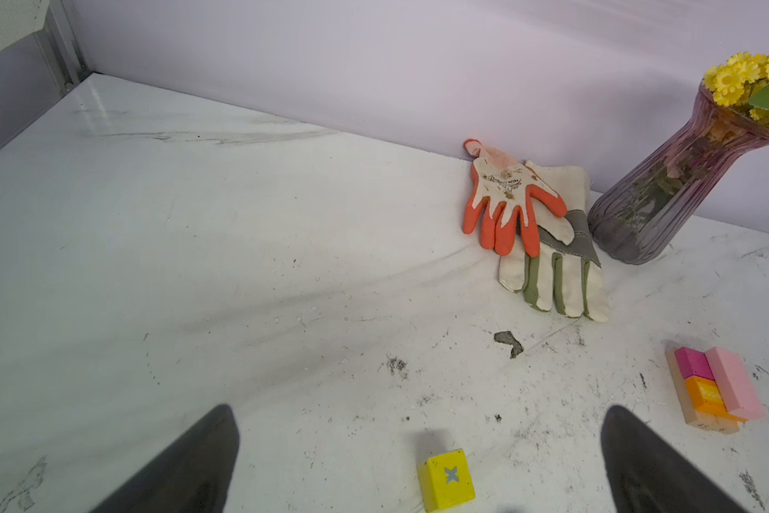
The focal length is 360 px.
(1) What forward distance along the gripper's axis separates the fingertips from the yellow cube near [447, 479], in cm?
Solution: Around 9.1 cm
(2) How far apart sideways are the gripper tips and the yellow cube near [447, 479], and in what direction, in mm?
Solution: Right by 19 mm
